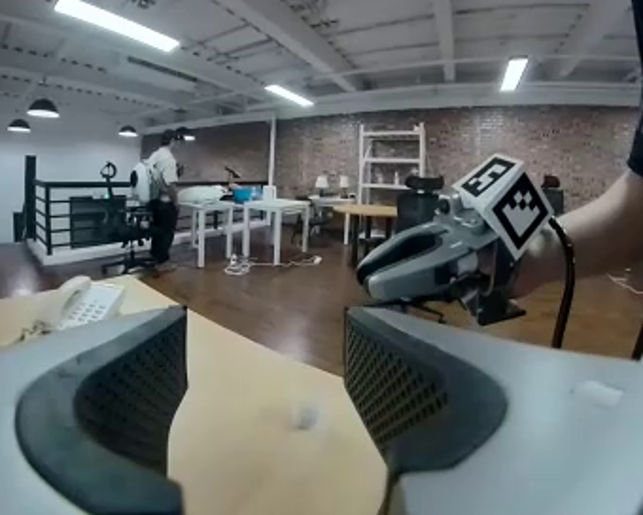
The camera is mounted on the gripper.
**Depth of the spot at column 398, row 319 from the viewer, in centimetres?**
11.6cm.

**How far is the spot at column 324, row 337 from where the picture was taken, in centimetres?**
221.7cm.

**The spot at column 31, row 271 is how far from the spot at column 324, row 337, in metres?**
3.086m.

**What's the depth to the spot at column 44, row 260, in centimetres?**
237.9cm.

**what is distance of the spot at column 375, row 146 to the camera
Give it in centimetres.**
481.6cm.

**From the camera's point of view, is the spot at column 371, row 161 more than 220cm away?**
Yes.

